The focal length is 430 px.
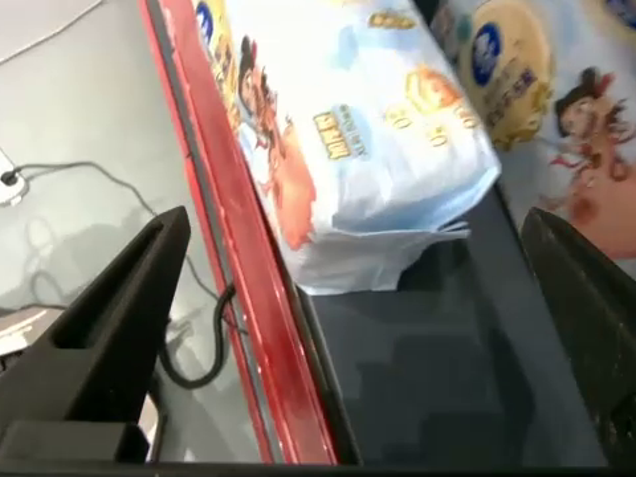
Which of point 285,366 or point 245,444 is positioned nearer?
point 285,366

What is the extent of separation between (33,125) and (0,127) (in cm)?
8.8

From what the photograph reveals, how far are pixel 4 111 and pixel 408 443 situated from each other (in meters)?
1.41

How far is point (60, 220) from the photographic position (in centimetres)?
111.7

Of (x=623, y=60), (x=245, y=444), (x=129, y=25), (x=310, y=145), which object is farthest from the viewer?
(x=129, y=25)

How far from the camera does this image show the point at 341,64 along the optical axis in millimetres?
143

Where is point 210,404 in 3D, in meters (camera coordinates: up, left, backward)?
(-0.398, 0.258, -1.040)

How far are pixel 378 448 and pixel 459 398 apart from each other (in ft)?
0.16

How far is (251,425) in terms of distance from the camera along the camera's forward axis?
101.6 centimetres

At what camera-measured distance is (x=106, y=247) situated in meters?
1.10

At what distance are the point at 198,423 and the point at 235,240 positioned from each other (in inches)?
36.01

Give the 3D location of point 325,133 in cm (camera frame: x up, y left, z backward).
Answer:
(3.2, -0.2, -13.3)

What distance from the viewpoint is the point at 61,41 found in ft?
4.15

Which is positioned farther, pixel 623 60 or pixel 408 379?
pixel 408 379

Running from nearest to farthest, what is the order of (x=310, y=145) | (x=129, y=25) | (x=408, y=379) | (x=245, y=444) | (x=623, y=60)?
(x=310, y=145) → (x=623, y=60) → (x=408, y=379) → (x=245, y=444) → (x=129, y=25)

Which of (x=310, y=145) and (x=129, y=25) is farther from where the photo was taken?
(x=129, y=25)

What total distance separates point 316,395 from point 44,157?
123.5 centimetres

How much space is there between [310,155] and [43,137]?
1307 mm

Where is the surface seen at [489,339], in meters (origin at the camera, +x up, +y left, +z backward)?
(-0.054, -0.091, -0.231)

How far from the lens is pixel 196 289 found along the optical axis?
3.674 ft

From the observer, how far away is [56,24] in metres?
1.28

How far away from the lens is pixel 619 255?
185 mm

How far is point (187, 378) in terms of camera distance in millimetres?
1055
